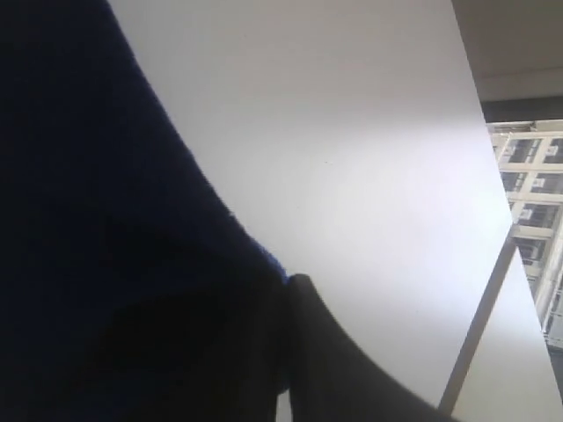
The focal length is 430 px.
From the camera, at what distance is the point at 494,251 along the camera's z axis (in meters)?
0.576

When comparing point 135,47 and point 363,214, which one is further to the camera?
point 363,214

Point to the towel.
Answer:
[98,229]

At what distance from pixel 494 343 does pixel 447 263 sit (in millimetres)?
199

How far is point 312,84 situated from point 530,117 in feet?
2.531

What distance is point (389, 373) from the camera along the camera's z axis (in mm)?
401

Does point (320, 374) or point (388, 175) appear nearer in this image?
point (320, 374)

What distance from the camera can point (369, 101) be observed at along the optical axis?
363mm

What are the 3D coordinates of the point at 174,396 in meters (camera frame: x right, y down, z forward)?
(-0.015, 0.030, 0.064)

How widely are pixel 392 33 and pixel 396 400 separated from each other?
0.370 metres

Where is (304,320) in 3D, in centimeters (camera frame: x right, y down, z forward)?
(0.5, 2.7, 9.0)

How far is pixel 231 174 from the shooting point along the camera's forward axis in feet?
0.868

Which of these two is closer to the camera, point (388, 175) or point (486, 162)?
point (388, 175)

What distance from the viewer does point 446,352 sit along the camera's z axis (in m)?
0.484

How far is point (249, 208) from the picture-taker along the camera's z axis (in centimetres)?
27.5

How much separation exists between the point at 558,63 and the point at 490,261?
45.3 cm

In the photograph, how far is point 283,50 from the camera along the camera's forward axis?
0.956ft

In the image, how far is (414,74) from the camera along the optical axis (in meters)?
0.412
